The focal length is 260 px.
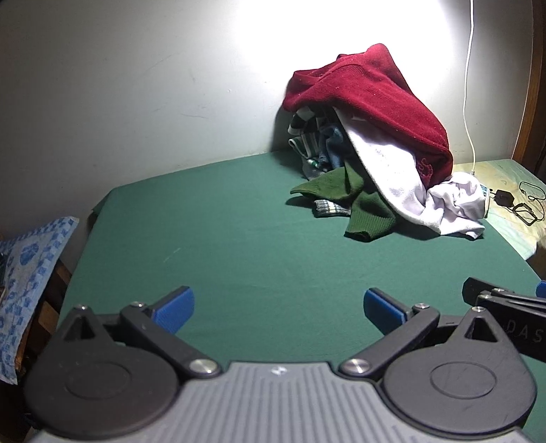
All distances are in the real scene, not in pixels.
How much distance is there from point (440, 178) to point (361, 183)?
15.7 centimetres

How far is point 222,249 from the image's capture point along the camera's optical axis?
39.6 centimetres

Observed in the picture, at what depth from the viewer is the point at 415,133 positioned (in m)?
0.39

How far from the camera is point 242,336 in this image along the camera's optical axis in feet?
0.92

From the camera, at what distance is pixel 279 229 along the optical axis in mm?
421

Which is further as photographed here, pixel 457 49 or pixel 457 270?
pixel 457 49

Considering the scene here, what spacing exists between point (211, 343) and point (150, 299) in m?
0.12

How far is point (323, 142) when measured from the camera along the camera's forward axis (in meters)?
0.50

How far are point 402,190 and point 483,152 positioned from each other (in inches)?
34.02

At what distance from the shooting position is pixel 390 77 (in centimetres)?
49.5

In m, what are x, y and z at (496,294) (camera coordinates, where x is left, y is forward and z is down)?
(-0.127, 0.105, 0.041)

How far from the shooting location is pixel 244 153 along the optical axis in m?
0.65

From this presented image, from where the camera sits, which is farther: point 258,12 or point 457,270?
point 258,12

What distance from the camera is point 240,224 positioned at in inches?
17.35

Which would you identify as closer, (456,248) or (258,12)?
(456,248)

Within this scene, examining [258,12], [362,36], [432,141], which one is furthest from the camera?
[362,36]

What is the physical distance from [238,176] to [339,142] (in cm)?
23.3

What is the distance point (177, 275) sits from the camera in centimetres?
36.0

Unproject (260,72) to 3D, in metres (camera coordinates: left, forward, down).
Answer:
(0.032, 0.540, -0.345)

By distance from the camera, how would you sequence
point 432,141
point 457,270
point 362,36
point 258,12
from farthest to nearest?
point 362,36, point 258,12, point 432,141, point 457,270

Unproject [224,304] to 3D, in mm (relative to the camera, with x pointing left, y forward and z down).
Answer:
(62, 317, 104)

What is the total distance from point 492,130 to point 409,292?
1023 mm

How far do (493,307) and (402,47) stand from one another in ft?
2.42
